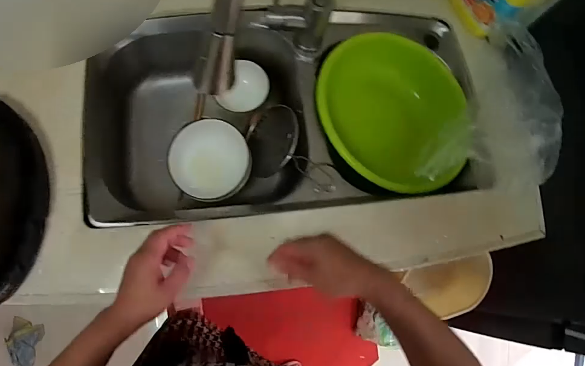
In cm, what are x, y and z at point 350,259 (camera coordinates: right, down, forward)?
(6.5, 8.3, 40.1)

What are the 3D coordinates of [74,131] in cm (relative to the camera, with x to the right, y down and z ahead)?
(-34.1, -8.5, 50.8)

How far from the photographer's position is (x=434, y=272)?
0.784 m

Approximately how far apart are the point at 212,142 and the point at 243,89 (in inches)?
5.43

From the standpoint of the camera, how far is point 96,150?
55.2cm

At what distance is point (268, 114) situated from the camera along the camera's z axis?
0.760 m

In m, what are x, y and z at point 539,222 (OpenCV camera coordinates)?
(0.510, 0.072, 0.632)

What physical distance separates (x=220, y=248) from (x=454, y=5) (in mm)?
672

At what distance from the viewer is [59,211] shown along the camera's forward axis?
47.7 cm

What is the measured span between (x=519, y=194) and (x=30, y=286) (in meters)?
0.867

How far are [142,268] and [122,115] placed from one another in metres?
0.368

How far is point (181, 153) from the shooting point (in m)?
0.643

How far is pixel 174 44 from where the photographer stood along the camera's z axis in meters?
0.675

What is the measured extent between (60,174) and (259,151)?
383mm

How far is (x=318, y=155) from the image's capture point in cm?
61.7

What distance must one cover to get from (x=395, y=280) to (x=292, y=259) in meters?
0.122

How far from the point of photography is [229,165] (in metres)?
0.653

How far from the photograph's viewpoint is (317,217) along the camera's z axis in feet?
1.786
